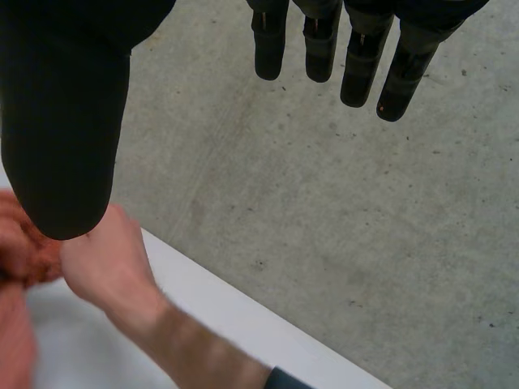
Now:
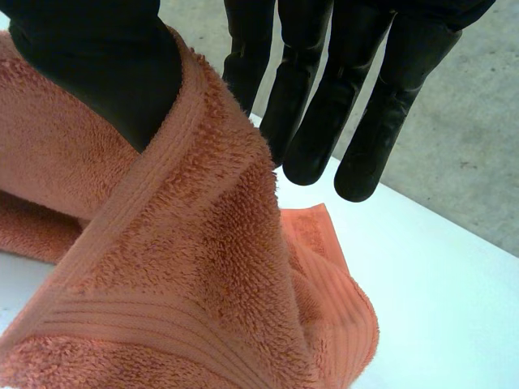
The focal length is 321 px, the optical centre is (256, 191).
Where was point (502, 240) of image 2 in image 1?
[389, 376]
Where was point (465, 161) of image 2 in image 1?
[352, 300]
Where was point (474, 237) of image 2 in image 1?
[365, 375]
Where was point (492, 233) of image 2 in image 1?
[380, 370]
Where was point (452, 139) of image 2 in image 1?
[340, 280]
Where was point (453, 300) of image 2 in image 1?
out of view
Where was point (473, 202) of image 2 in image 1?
[362, 339]
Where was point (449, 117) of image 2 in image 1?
[337, 259]
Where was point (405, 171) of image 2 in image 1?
[302, 306]
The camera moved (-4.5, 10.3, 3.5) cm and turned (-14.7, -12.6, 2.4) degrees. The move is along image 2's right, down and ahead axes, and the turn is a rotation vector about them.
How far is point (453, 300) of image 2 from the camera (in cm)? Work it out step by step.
Same point in image 1: out of view, so can't triangulate
Estimated depth ≈ 41.4 cm
